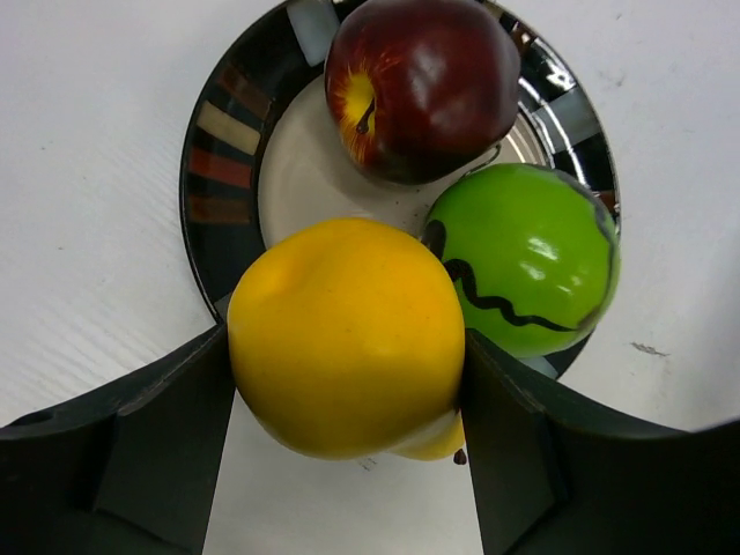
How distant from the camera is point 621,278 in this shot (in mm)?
270

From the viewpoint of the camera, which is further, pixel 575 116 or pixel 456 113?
pixel 575 116

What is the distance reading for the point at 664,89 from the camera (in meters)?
0.29

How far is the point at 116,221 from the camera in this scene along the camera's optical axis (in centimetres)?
20.2

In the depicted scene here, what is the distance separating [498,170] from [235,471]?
17.5cm

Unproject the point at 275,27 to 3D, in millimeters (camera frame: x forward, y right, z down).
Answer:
(205, -41, -118)

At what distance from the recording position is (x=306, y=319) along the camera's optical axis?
4.24 inches

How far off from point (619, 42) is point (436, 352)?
0.28 metres

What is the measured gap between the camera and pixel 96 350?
0.20m

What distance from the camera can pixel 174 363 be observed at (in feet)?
0.35

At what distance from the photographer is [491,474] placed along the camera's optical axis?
10.6 cm

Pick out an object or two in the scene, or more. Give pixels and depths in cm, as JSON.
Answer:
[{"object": "green fruit", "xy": [525, 259], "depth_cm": 16.0}, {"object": "yellow fruit", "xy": [347, 335], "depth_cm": 10.6}, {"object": "plate", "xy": [214, 172], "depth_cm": 19.5}, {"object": "dark red fruit", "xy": [423, 81], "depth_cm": 16.2}]

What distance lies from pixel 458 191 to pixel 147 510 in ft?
0.49

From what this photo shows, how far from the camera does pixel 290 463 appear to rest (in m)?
0.21

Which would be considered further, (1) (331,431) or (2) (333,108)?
(2) (333,108)

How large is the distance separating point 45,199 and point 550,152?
0.810 ft

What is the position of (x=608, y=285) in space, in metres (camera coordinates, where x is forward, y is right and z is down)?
(0.166, 0.090, 0.000)

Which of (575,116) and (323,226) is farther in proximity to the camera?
(575,116)
